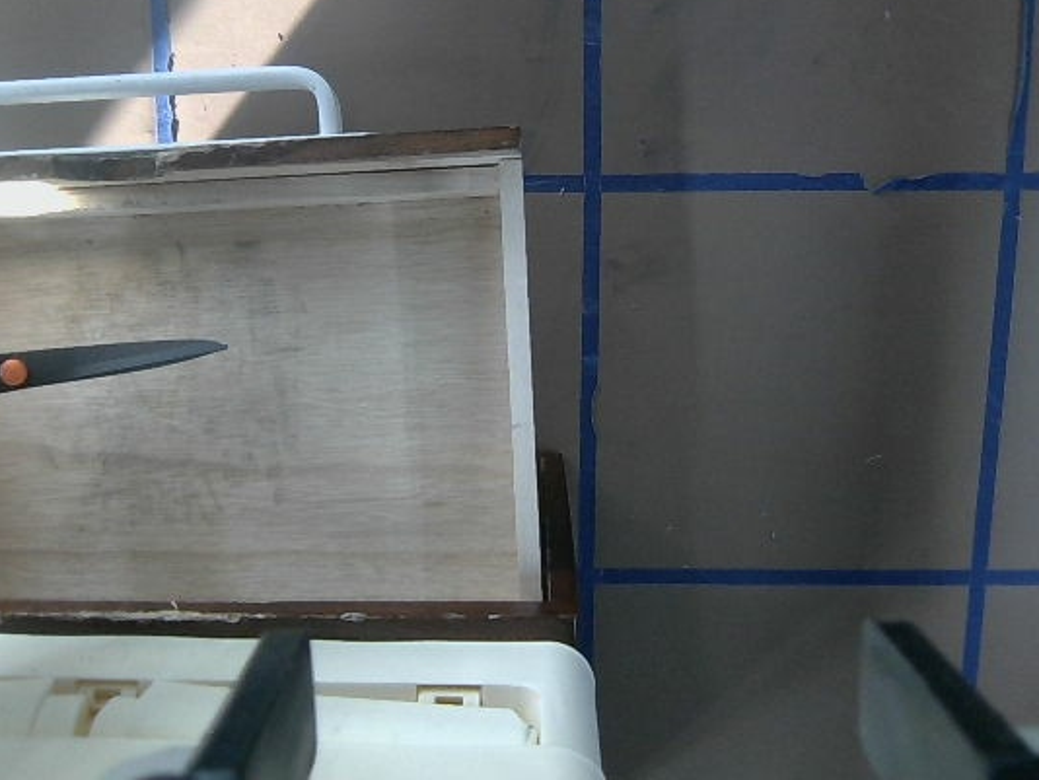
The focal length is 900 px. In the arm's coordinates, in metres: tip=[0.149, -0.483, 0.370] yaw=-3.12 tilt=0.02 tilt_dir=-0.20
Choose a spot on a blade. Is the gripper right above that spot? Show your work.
Blade: at (0, 372)
Going straight down, the gripper lands at: (552, 351)
Error right in the picture ≈ -0.205 m
Error up in the picture ≈ 0.024 m, after correcting for the viewing angle (in raw pixels, the point is below the landing spot)
Picture right, in the arm's axes = (cos(yaw), sin(yaw)) = (cos(-3.12), sin(-3.12)) = (-1.000, -0.022)
Picture up, in the arm's axes = (-sin(yaw), cos(yaw)) = (0.022, -1.000)
Move = error right × picture right + error up × picture up = -0.205 × (-1.000, -0.022) + 0.024 × (0.022, -1.000) = (0.206, -0.019) m
Goal = tip + move = (0.149, -0.483) + (0.206, -0.019) = (0.355, -0.502) m
Length of the move = √(0.206² + (-0.019)²) = 0.207 m
Lined up (within 0.02 m)? 0.207 ≥ 0.02, so no
